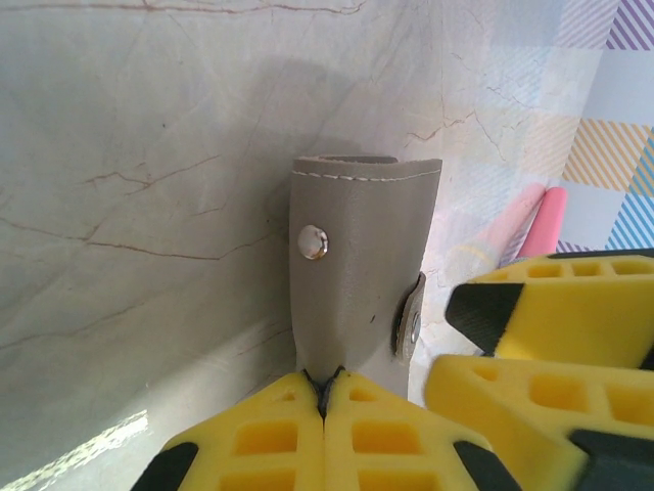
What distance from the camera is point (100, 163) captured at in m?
0.066

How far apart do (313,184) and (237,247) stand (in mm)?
30

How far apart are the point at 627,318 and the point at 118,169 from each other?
13.7cm

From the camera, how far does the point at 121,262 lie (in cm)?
7.4

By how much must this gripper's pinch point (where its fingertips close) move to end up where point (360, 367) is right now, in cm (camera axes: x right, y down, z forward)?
(0.9, -0.6, 0.5)

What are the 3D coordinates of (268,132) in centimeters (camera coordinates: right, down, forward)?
(-1.2, -2.7, 9.3)

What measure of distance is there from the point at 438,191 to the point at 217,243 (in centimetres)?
13.1

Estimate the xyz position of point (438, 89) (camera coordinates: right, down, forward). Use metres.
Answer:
(0.046, -0.062, 0.157)

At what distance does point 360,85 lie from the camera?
115 millimetres

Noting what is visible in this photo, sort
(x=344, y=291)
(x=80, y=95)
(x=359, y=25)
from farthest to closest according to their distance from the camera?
(x=359, y=25), (x=344, y=291), (x=80, y=95)

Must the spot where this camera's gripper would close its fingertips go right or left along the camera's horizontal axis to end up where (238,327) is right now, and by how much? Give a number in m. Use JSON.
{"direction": "left", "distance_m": 0.023}

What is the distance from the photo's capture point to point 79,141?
6.2cm

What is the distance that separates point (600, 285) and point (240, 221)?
0.104m

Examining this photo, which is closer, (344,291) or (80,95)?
(80,95)

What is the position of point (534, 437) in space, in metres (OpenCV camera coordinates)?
(0.039, 0.034, 0.072)

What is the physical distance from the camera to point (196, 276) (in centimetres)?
9.0

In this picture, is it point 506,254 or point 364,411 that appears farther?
point 506,254

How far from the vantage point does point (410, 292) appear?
126 millimetres

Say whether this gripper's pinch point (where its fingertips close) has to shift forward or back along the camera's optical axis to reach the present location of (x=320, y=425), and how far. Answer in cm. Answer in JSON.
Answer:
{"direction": "back", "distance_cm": 2.5}

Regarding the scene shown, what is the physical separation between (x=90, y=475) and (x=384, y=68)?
0.130m

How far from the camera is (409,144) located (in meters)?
0.152

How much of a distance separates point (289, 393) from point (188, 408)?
3.7cm

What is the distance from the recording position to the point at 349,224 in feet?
0.259

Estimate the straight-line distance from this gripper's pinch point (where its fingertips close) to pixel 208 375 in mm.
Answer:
32

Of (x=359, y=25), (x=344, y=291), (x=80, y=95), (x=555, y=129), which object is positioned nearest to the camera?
(x=80, y=95)

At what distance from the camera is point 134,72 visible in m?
0.065

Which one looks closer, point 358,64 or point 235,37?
point 235,37
